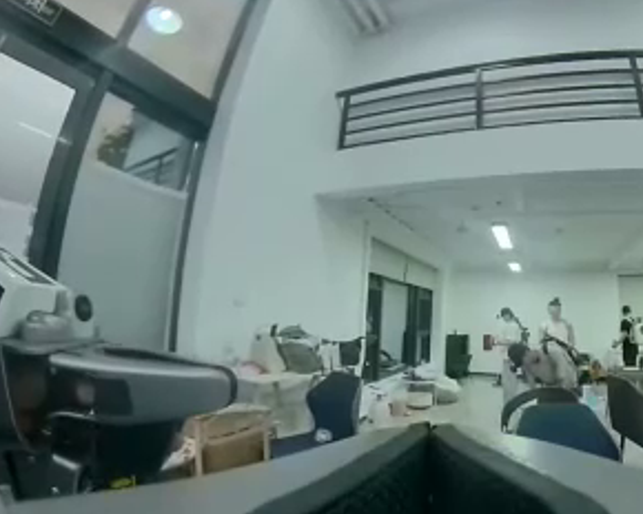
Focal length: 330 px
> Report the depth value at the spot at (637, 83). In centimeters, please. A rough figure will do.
207 cm
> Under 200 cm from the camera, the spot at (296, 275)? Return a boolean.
False
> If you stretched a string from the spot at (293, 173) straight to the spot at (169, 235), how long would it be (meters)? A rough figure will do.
1.33 m
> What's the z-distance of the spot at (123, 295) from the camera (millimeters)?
2642 mm
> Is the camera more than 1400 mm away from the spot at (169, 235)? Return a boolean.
True
